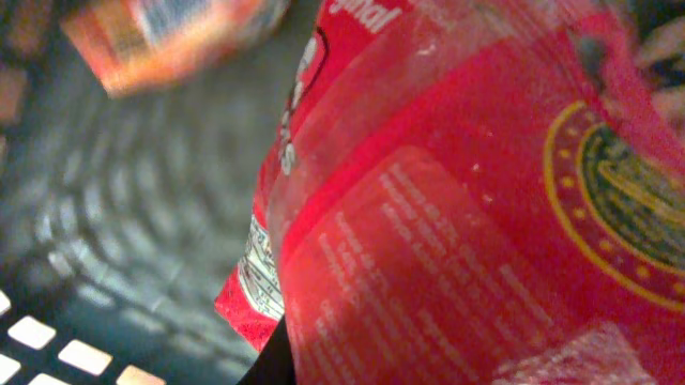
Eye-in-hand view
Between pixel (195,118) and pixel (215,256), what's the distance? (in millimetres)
roughly 82 mm
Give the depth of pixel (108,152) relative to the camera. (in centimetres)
roughly 19.0 cm
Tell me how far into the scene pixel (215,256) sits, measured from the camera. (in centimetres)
roughly 21.0 cm
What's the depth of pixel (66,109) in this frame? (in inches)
roughly 7.0 in
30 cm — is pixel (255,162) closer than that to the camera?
yes
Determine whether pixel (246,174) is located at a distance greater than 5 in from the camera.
yes
